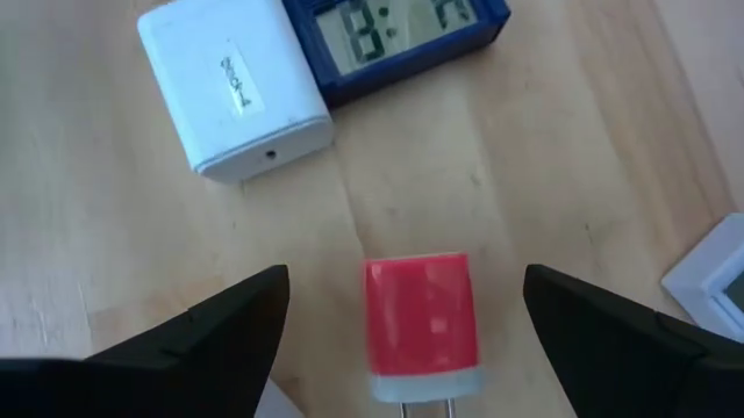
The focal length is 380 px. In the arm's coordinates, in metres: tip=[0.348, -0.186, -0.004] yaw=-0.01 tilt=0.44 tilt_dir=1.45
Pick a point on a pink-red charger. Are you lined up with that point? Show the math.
Pink-red charger: at (421, 322)
Where the gripper would land: (410, 277)
Offset right in the image ~ -0.001 m
Offset up in the image ~ -0.008 m
Image right, in the arm's axes = (cos(yaw), sin(yaw)) = (cos(-0.01), sin(-0.01)) = (1.000, -0.010)
Image up, in the arm's axes = (-sin(yaw), cos(yaw)) = (0.010, 1.000)
Move = offset right * image right + offset up * image up = -0.001 * (1.000, -0.010) + (-0.008) * (0.010, 1.000) = (-0.001, -0.008) m
Goal = tip + move = (0.348, -0.186) + (-0.001, -0.008) = (0.347, -0.194) m
Distance to move = sqrt((-0.001)**2 + (-0.008)**2) = 0.008 m
Lined up (within 0.02 m)? 0.008 < 0.02, so yes
